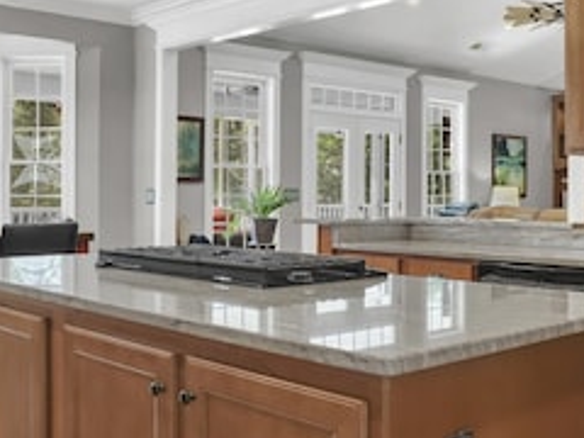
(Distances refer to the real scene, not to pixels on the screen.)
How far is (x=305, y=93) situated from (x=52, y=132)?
267 centimetres

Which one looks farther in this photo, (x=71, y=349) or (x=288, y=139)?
(x=288, y=139)

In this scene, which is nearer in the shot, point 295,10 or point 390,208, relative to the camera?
point 295,10

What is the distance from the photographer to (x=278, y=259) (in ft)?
7.77

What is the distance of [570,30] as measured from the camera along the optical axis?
363 centimetres

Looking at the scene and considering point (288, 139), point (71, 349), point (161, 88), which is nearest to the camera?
point (71, 349)

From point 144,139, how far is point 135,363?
5.04m

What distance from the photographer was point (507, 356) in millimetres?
1523

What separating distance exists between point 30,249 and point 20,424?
2.28 m

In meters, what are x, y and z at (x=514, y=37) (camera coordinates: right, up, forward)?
(2.46, 2.01, 9.14)

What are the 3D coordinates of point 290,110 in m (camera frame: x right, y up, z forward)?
(-0.02, 1.08, 8.10)

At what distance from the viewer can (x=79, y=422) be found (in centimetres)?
199

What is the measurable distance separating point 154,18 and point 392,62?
3.37m

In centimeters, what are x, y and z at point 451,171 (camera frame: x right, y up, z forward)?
(191, 57, 992)

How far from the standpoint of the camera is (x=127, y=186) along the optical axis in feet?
22.1

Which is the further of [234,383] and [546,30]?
[546,30]

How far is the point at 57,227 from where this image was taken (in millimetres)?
4450

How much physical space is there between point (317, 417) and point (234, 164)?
6.48 metres

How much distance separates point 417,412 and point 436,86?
8.63 m

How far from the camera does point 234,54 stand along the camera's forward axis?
7570mm

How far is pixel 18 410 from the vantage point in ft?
7.34

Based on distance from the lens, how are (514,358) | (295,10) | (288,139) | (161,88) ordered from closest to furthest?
(514,358), (295,10), (161,88), (288,139)

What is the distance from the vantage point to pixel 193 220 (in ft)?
24.2
